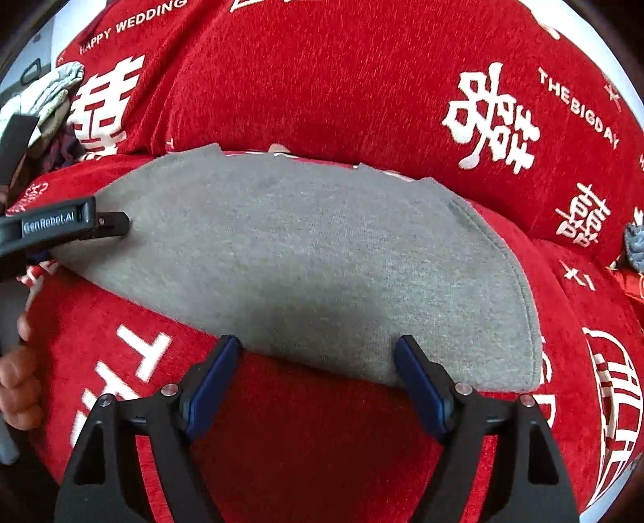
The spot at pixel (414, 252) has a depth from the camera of 158 mm.
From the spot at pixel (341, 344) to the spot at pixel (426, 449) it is 71 mm.
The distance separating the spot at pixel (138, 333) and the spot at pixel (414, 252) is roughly 184 mm.
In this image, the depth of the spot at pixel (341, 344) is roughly 120 mm.
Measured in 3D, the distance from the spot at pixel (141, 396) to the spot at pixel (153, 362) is 21 mm.
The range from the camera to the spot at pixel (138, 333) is 116 mm.
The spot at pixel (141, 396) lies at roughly 94 mm from the camera.
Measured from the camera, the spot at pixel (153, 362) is 107 mm away.
